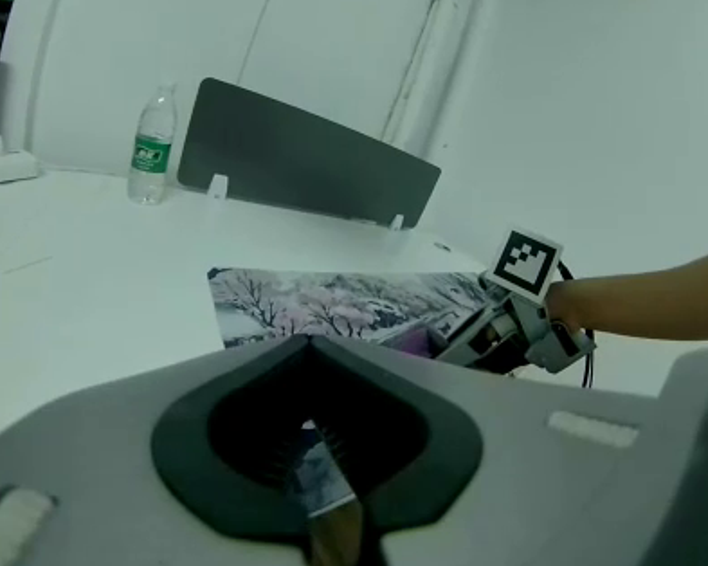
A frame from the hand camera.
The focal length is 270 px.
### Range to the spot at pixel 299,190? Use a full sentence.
From the viewpoint of this photo, the spot at pixel 299,190 is 647 millimeters away.

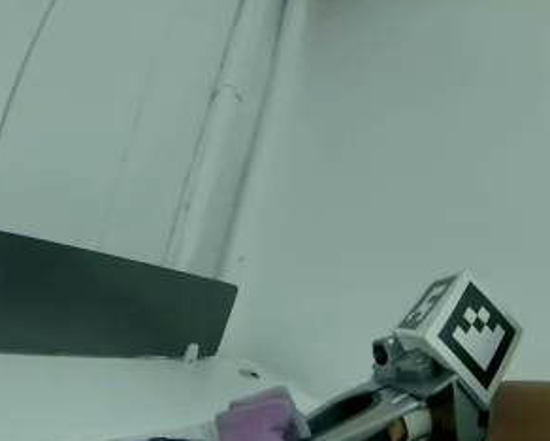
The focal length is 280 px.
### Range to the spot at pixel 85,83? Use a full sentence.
From the viewpoint of this photo, the spot at pixel 85,83 is 579 millimeters away.

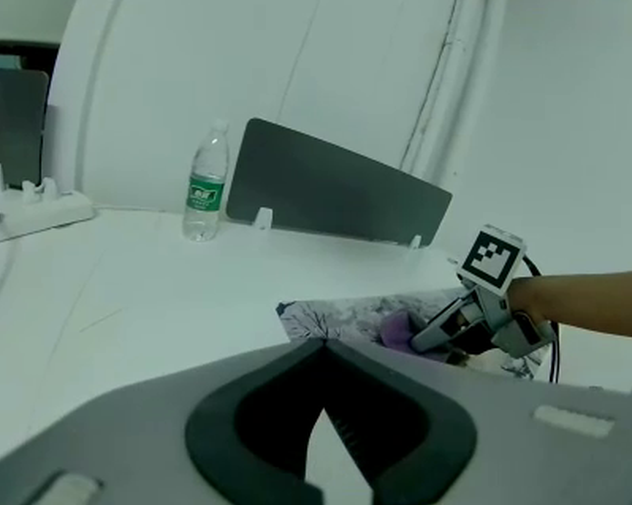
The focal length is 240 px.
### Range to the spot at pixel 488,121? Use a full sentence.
From the viewpoint of this photo, the spot at pixel 488,121 is 830 millimeters away.

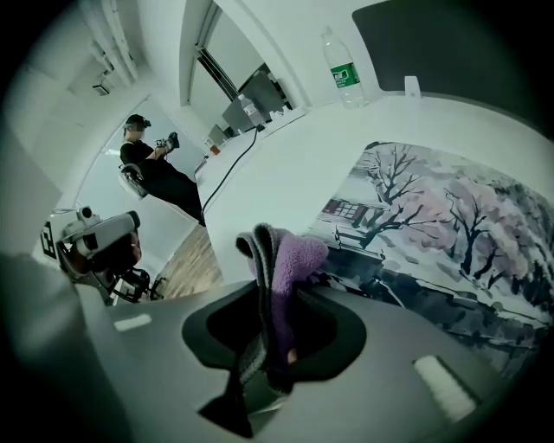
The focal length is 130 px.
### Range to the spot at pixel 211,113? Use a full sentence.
From the viewpoint of this photo, the spot at pixel 211,113 is 1486 millimeters away.

